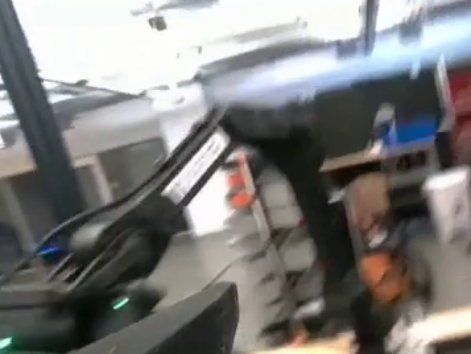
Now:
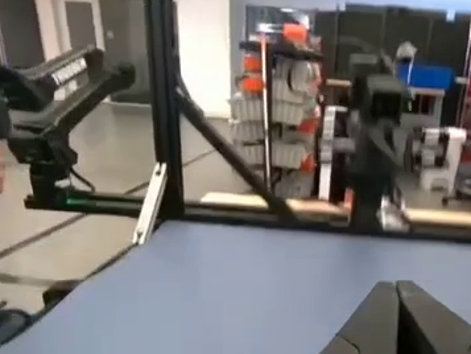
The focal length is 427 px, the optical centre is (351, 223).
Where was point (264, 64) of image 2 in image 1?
[248, 177]
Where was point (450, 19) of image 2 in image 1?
[414, 76]
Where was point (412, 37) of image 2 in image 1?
[386, 99]
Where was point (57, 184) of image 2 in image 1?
out of view
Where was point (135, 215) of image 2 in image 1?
out of view
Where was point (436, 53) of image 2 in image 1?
[413, 109]
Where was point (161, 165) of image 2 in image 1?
out of view
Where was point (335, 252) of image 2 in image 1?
out of view
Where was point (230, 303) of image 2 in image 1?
out of view
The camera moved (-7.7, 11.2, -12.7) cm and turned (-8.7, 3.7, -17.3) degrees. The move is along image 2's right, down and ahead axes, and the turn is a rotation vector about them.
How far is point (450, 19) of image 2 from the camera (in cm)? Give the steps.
Match in image 1: (414, 76)
Lens distortion: small
Corrected for the turn = (414, 76) rotated by (8.7, -3.7, 17.3) degrees = (442, 25)
Parallax in x = 442 − 450 = -8 px, too small to triangulate
Depth ≈ 384.6 cm
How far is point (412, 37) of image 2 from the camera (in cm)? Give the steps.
Match in image 1: (386, 99)
Lens distortion: small
Corrected for the turn = (386, 99) rotated by (8.7, -3.7, 17.3) degrees = (407, 40)
Parallax in x = 407 − 412 = -5 px, too small to triangulate
Depth ≈ 402.5 cm
